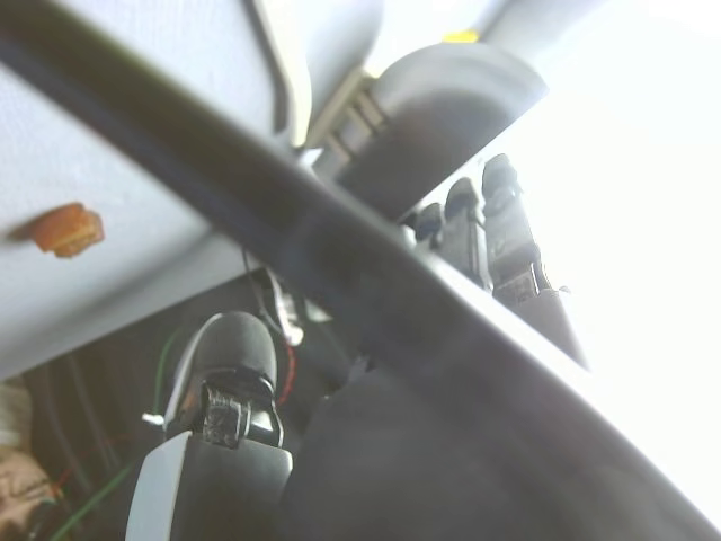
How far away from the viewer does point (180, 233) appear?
45.9 cm

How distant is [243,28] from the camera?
23.6 cm

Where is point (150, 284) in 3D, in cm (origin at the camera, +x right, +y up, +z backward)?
(-35.1, -0.5, -55.3)

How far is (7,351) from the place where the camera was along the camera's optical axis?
0.46 meters

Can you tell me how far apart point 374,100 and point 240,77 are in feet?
0.44

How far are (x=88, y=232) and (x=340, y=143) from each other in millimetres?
247

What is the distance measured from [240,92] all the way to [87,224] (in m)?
0.16

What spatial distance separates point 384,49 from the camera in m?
0.35

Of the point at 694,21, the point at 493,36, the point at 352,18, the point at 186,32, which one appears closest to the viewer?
the point at 186,32

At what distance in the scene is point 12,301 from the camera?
360mm

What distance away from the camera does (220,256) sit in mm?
628

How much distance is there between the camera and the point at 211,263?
2.084 feet

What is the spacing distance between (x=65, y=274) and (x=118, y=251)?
5.4 centimetres

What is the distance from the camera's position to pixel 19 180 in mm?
236

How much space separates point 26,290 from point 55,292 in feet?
0.14

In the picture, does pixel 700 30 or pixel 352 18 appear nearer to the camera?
pixel 352 18

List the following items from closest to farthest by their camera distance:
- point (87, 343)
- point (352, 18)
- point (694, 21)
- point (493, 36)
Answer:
point (352, 18), point (694, 21), point (493, 36), point (87, 343)

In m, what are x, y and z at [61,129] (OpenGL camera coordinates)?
(-0.198, 0.094, -0.220)

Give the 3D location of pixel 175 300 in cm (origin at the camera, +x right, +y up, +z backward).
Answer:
(-39.7, -3.7, -70.2)

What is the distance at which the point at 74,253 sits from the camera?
296 millimetres

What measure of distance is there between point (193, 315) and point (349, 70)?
1.928 feet

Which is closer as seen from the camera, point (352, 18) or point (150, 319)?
point (352, 18)

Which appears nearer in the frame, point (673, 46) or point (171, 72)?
point (171, 72)
